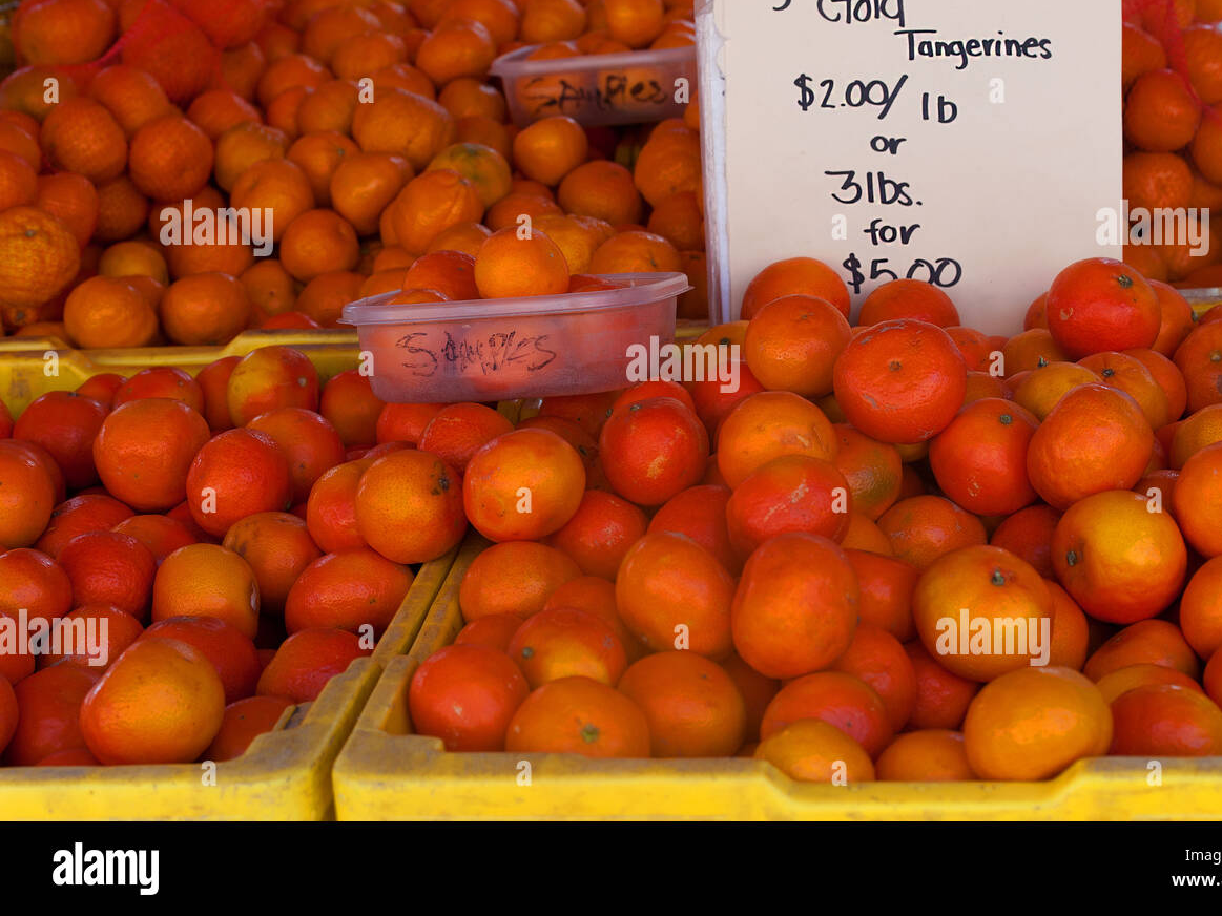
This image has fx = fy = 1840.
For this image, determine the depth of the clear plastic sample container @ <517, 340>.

roughly 875mm

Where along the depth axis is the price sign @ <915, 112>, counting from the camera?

roughly 1004mm

